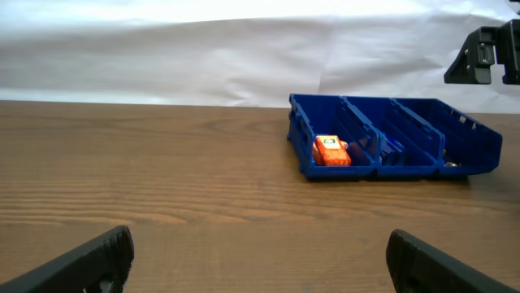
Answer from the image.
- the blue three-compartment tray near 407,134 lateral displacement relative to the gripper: 0.237 m right
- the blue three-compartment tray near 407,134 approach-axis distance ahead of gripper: 0.352 m
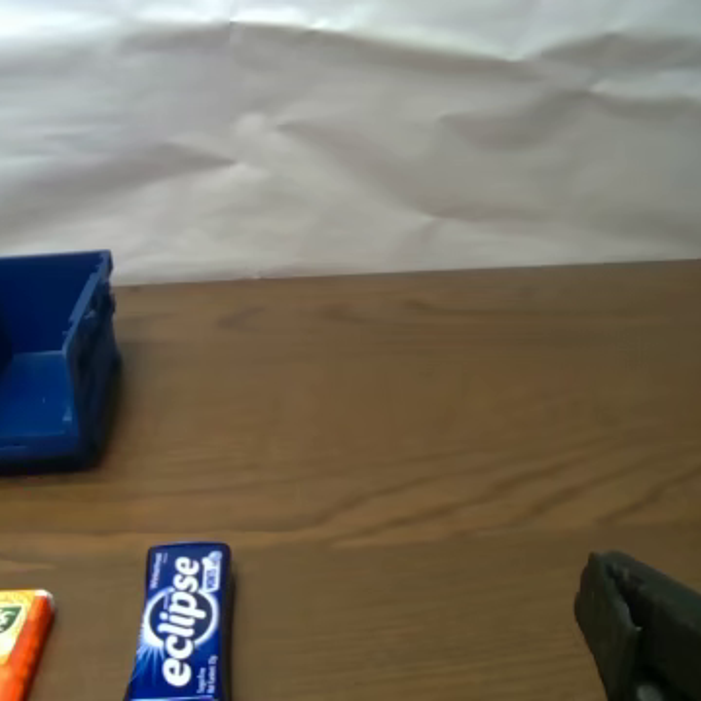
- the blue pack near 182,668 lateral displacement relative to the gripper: 0.042 m left
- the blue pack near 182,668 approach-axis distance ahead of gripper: 0.082 m
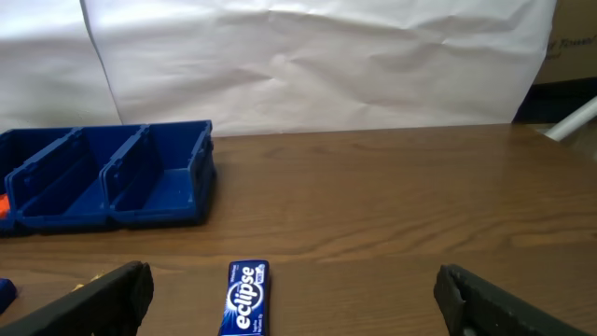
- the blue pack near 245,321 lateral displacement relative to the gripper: 0.042 m left
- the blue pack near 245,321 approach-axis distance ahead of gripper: 0.081 m
